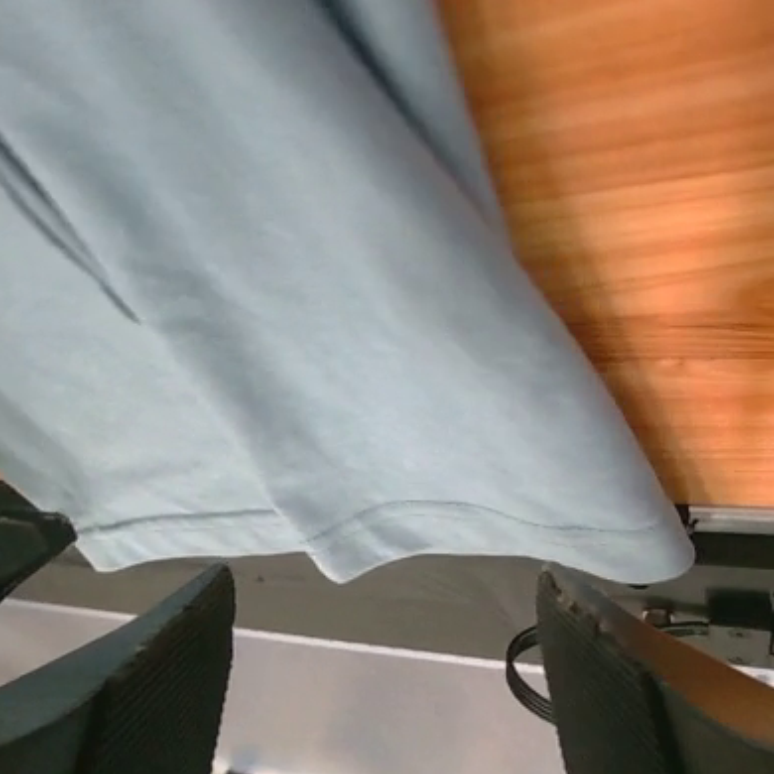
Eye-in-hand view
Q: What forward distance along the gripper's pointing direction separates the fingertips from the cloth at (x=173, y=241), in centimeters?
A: 7.3 cm
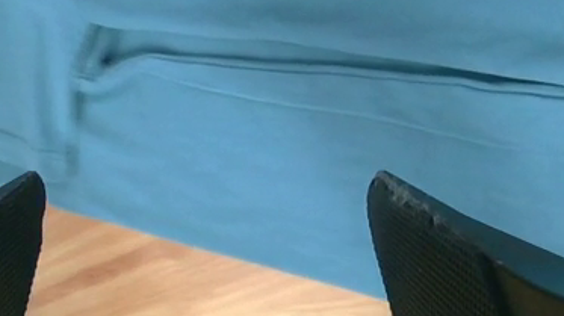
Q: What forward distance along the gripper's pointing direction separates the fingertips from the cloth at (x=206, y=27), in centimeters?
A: 16.5 cm
